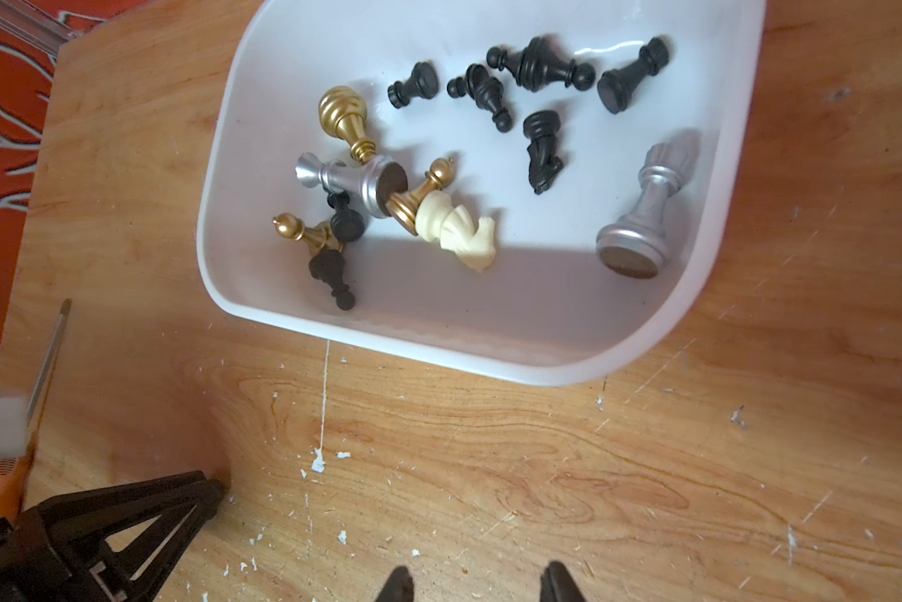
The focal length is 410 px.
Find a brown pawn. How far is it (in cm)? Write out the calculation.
Pixel: (441, 173)
Edge pixels: (399, 221), (442, 158)
Span in the image = sqrt((442 - 399)^2 + (221 - 158)^2) = 76 px
True span: about 4.0 cm
Distance from the camera = focal length * true span / span in the image = 410 * 4.0 / 76 = 21.6 cm
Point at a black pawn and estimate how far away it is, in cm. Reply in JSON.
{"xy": [620, 82], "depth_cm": 17.6}
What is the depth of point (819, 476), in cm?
14.5
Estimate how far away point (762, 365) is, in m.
0.156
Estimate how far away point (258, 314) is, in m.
0.189
